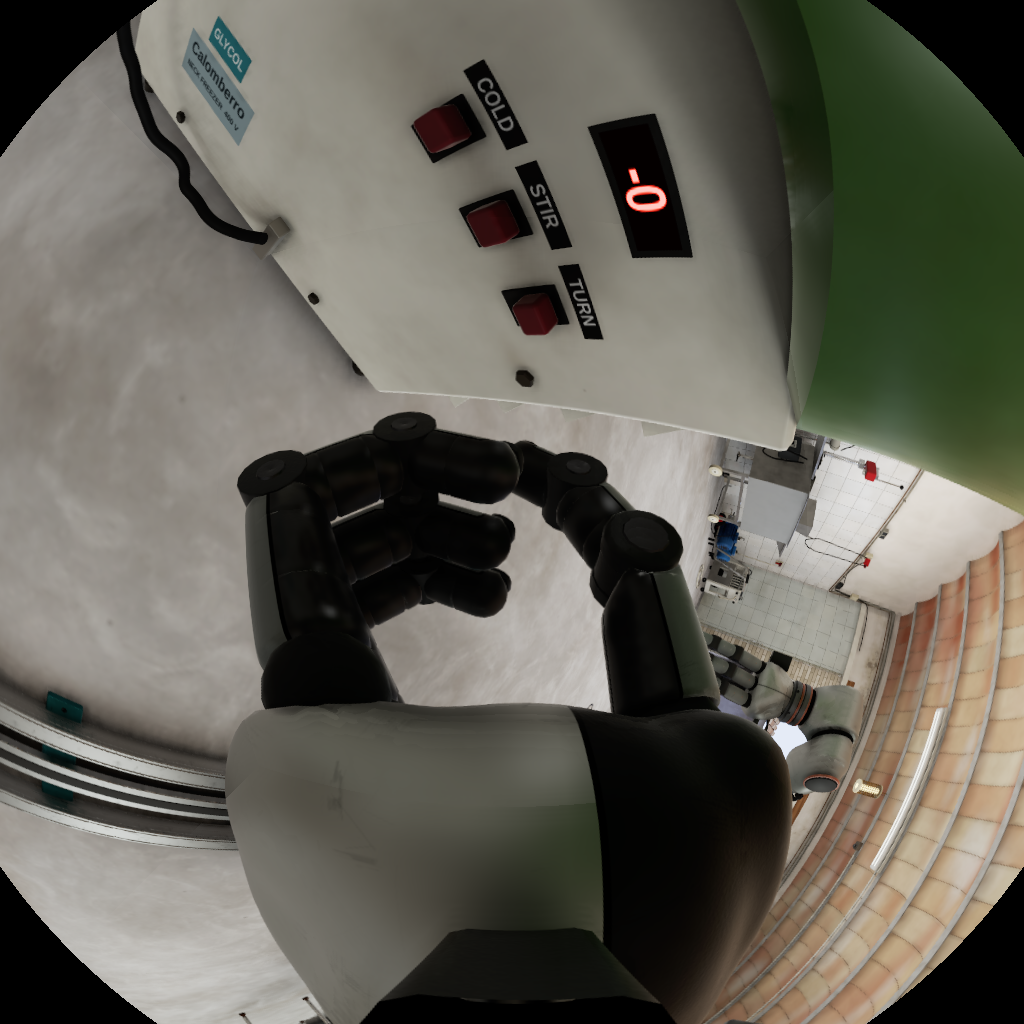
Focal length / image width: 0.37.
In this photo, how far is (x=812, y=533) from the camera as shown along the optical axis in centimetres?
329.7

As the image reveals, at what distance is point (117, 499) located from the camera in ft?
0.829

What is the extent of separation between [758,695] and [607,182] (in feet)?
1.682

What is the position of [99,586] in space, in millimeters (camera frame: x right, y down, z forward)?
(-487, 88, 242)

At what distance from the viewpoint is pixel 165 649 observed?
1.053ft

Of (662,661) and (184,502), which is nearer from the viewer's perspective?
(662,661)

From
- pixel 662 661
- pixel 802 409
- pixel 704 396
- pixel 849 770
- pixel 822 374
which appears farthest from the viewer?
pixel 849 770

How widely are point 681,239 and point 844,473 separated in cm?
366.2

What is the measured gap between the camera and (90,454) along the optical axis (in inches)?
8.45

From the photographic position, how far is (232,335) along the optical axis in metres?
0.317

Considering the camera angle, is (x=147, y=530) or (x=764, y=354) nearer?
(x=764, y=354)

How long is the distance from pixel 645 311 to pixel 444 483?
15.3 centimetres

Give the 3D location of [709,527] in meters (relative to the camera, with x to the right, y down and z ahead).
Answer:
(2.035, 0.160, 3.502)

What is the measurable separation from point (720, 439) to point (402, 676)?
3.065 m

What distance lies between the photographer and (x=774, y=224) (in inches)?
3.54

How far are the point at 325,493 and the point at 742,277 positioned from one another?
0.177 meters

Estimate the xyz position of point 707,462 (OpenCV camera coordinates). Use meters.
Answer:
(1.456, -0.369, 2.522)

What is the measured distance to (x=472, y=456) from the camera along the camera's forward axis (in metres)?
0.081

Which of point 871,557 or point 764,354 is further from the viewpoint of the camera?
point 871,557

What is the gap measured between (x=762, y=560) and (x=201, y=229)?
18.970 ft

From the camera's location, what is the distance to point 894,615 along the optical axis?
314.6 cm

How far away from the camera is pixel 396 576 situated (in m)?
0.110

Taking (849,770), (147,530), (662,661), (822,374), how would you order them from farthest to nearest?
(849,770) > (147,530) > (822,374) > (662,661)
